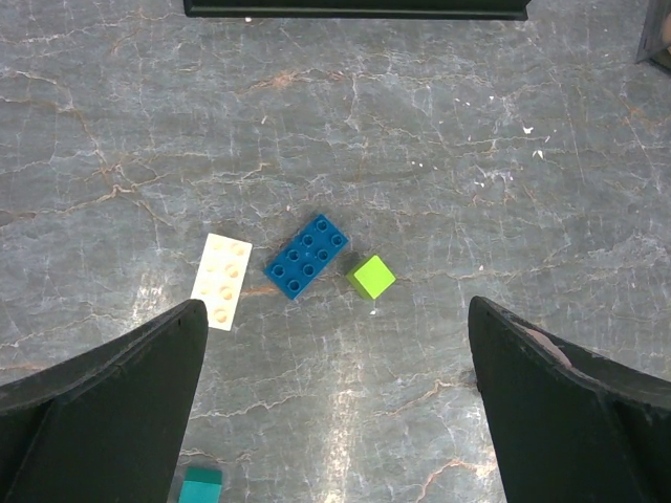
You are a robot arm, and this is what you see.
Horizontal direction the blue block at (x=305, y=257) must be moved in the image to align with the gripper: right.
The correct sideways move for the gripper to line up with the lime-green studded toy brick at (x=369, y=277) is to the right.
